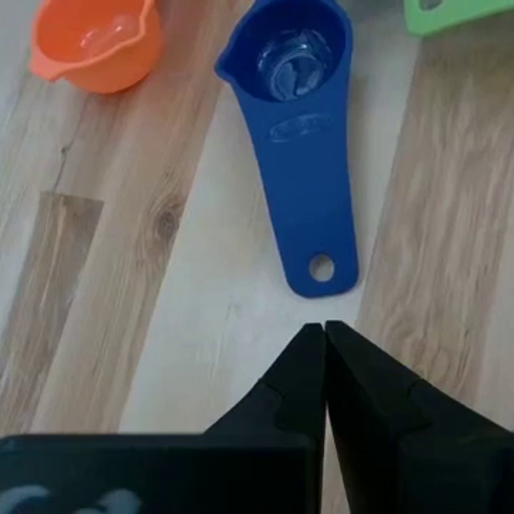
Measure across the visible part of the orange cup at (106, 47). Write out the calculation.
Real size ≈ 5.9 cm
Endpoints: (33, 47), (162, 47)
Size in pixels = 162 - 33 = 129 px
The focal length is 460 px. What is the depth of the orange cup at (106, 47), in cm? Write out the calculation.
Distance = focal length · real size / size in pixels = 460 · 5.9 / 129 = 21.0 cm
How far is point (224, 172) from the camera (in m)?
0.210
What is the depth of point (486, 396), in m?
0.160
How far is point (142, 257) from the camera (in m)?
0.212
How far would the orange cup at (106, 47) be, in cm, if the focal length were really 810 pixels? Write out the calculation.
Distance = focal length · real size / size in pixels = 810 · 5.9 / 129 = 37.0 cm
